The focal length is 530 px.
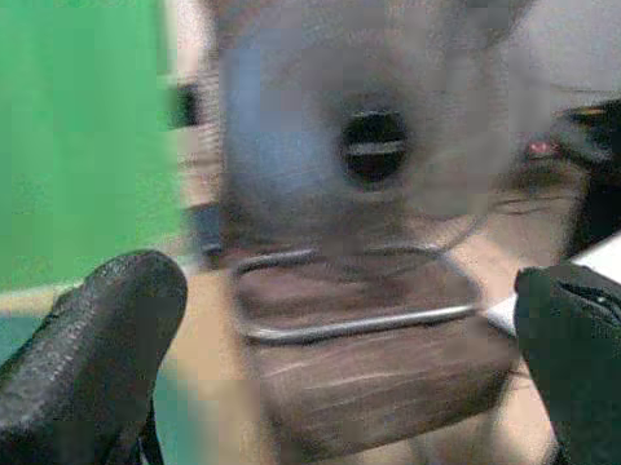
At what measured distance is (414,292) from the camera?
828 mm

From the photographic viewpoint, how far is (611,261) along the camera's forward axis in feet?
1.469

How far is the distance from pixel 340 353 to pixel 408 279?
7.55 inches

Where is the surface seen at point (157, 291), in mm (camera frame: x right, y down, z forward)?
(-26, 10, 89)

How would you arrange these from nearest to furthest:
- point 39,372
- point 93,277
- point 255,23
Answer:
1. point 39,372
2. point 93,277
3. point 255,23

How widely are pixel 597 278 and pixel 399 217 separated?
2.327ft

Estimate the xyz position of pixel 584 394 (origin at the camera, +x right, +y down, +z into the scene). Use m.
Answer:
(0.041, 0.024, 0.078)

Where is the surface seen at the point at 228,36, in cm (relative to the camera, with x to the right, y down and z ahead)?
(-9.8, -23.3, 62.9)

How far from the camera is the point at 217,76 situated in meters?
0.642

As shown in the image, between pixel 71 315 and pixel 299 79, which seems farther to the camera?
pixel 299 79

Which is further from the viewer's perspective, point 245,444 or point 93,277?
point 245,444

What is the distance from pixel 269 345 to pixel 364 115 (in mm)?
338

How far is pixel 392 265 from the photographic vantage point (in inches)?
33.92

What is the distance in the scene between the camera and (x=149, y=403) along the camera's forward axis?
3.37 inches

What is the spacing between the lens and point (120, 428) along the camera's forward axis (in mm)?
73

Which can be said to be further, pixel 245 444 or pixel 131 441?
pixel 245 444

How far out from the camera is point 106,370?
2.71 inches

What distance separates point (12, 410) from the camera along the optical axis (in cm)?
5.7

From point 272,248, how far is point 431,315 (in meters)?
0.267

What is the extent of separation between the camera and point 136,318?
0.080 meters

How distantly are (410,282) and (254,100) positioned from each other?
1.275 ft

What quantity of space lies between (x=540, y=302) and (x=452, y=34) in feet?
2.108

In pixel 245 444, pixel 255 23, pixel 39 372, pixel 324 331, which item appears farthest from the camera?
pixel 324 331
